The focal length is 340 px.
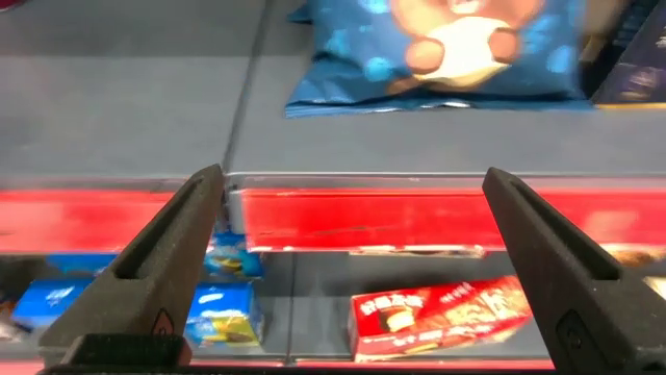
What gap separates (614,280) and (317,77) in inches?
7.56

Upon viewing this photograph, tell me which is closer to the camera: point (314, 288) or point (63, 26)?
point (63, 26)

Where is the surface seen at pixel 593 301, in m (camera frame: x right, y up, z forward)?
(0.055, -0.024, 0.070)

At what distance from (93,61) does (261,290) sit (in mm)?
417

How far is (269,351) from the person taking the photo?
517 millimetres

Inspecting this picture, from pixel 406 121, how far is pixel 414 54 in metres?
0.046

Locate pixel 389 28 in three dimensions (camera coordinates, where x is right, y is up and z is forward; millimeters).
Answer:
(33, 90, 191)

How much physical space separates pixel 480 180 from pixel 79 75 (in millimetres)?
307

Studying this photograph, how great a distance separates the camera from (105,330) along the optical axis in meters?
0.062

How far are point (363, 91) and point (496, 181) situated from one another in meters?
0.125

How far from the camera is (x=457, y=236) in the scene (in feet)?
0.675

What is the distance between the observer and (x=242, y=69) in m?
0.267

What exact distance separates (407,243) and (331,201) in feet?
0.182

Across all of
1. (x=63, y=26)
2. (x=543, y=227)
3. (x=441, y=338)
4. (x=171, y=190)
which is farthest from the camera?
(x=441, y=338)

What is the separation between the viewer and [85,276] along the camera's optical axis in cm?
48.4

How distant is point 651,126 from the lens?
0.730ft

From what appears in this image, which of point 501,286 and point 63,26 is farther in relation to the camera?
point 501,286

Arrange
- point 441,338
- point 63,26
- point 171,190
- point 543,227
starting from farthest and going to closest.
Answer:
1. point 441,338
2. point 63,26
3. point 171,190
4. point 543,227

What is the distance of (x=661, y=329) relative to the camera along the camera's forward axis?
63 millimetres

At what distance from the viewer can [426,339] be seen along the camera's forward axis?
1.489 ft

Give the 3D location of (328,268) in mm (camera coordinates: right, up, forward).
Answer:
(-5, -144, 598)

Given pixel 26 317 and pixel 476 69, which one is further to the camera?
pixel 26 317

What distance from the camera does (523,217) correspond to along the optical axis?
9.7cm
